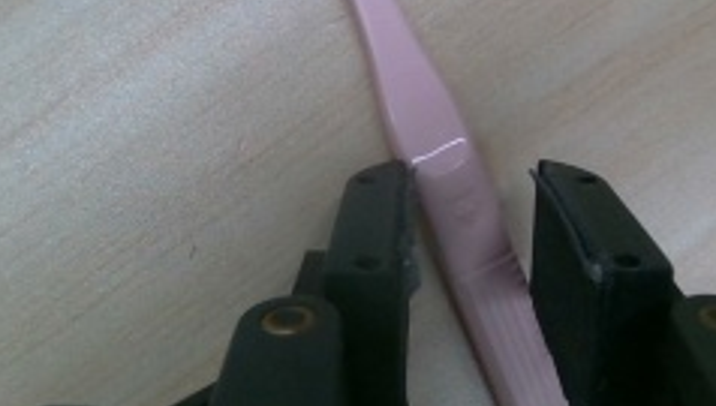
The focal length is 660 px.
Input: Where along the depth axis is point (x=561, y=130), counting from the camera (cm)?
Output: 11.3 centimetres
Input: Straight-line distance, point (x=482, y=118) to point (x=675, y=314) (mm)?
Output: 53 millimetres
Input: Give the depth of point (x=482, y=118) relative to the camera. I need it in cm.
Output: 11.1 centimetres
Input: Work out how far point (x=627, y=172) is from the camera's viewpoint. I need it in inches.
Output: 4.5 inches
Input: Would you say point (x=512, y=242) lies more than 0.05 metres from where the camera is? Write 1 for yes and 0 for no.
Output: 1
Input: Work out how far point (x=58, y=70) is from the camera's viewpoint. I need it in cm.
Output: 10.2 centimetres
